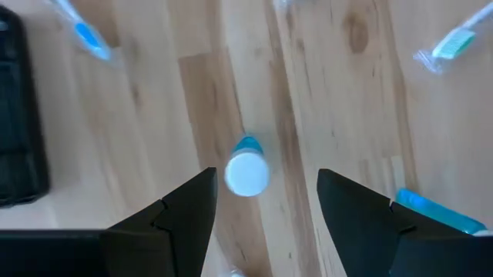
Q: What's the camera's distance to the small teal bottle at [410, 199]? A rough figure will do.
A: Depth: 8 inches.
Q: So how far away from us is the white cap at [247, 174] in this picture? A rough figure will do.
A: About 5 inches from the camera.
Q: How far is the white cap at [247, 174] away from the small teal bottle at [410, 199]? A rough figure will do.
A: My estimate is 6 inches.
